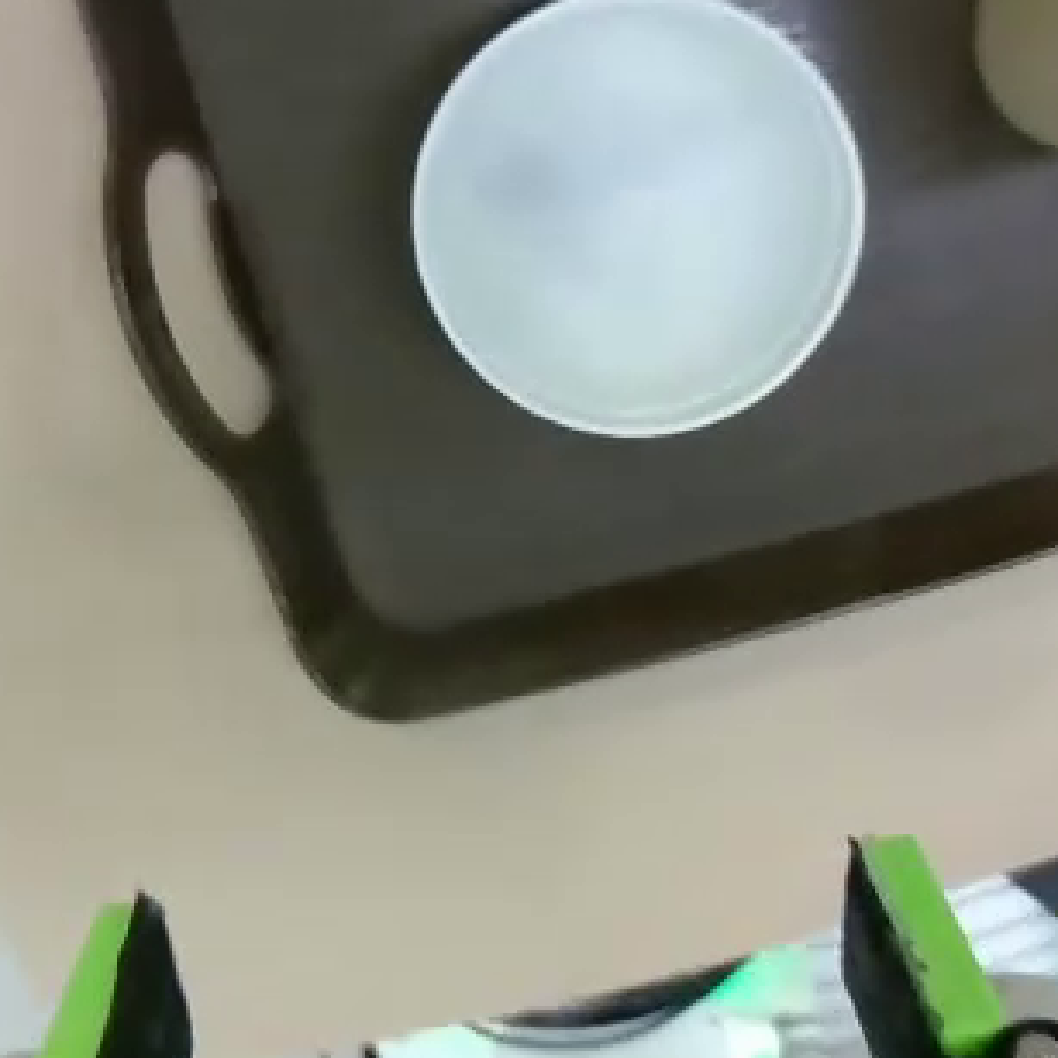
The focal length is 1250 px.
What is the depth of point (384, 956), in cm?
44.7
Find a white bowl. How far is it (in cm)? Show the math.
Pixel: (639, 208)
Endpoints: (411, 211), (863, 211)
Apparent size = 863 − 411 = 452 px
Physical size ≈ 12.7 cm
Distance = focal length × physical size / apparent size = 1250 × 12.7 / 452 = 35.1 cm
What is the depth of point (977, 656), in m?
0.43
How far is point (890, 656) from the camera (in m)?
0.43
